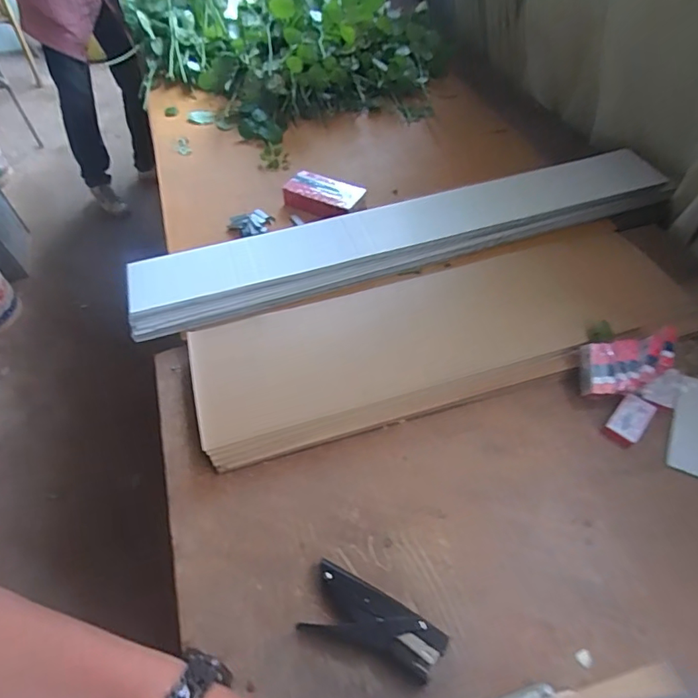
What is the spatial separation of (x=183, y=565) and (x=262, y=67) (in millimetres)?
1055

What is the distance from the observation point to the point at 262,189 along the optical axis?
1034mm

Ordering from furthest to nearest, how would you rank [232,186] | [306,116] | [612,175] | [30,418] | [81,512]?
[30,418] → [81,512] → [306,116] → [232,186] → [612,175]

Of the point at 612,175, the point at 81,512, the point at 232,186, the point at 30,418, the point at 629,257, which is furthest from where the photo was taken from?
the point at 30,418

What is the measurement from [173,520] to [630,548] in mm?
540

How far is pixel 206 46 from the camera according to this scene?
1.322 meters

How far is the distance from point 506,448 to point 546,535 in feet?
0.380

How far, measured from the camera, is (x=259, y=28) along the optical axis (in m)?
1.269

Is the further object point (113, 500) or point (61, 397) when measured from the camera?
point (61, 397)

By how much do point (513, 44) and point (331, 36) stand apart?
49.9cm

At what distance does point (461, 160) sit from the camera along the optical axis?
3.374 ft

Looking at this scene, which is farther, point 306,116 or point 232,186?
point 306,116

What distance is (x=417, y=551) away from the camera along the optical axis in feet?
1.891

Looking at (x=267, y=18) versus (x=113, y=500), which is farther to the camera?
(x=113, y=500)

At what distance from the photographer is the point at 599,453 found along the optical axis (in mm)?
642

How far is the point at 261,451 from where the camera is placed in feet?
2.095

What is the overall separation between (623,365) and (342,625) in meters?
0.487

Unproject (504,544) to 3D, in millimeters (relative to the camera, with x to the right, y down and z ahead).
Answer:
(183, 228, 579)

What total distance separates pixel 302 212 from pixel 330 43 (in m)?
0.491

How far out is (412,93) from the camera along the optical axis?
1.229m

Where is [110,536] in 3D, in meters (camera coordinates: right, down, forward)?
(-0.642, 0.505, 1.334)

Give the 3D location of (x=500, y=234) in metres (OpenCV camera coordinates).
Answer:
(0.271, -0.205, 0.882)

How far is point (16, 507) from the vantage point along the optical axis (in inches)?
54.49
